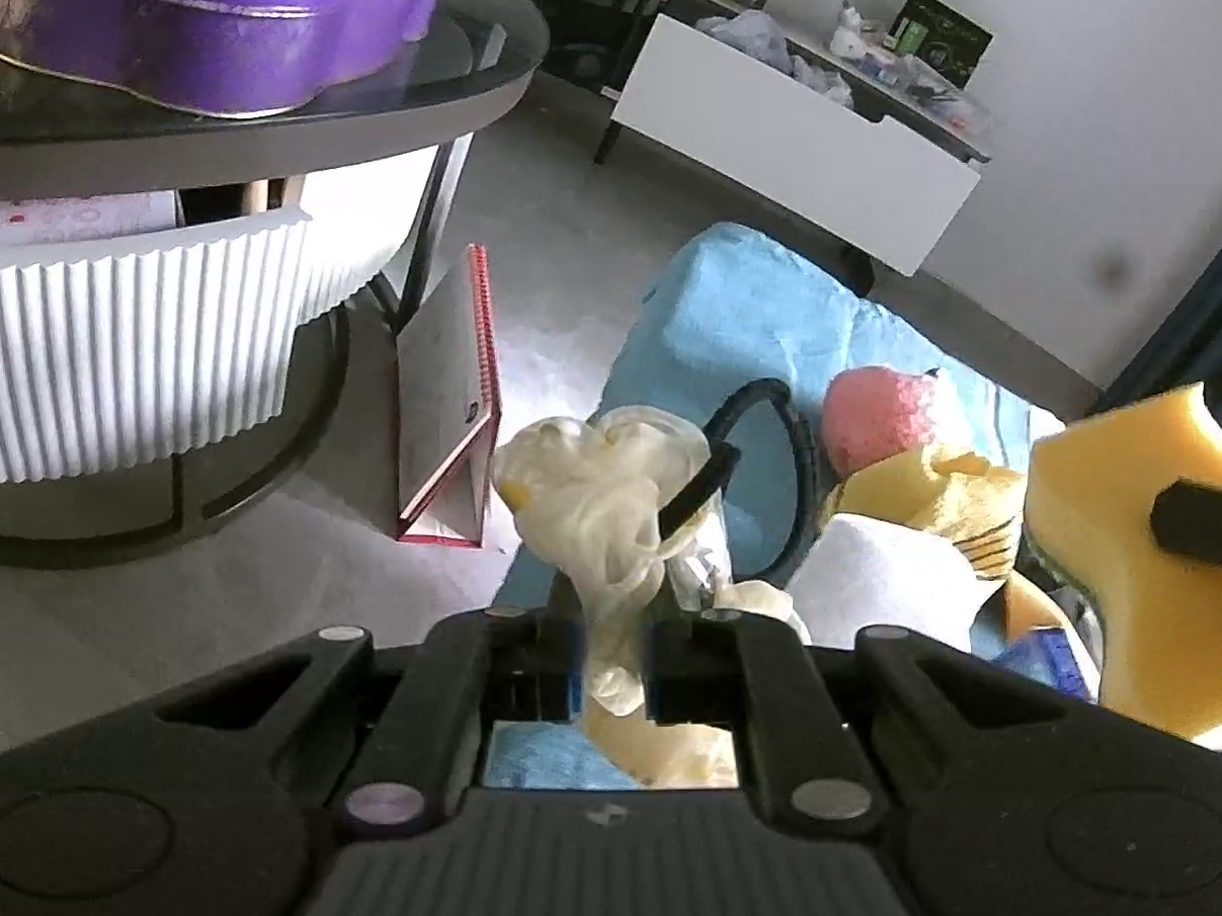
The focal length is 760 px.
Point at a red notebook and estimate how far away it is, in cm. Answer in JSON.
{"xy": [453, 412], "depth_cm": 63.4}
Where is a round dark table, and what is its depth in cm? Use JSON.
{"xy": [212, 131], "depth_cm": 25.8}
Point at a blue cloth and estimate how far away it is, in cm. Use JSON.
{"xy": [714, 289], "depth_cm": 44.3}
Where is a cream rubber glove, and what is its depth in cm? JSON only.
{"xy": [606, 515], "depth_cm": 13.2}
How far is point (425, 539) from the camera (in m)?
0.680
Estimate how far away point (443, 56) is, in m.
0.415
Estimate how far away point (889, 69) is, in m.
1.167
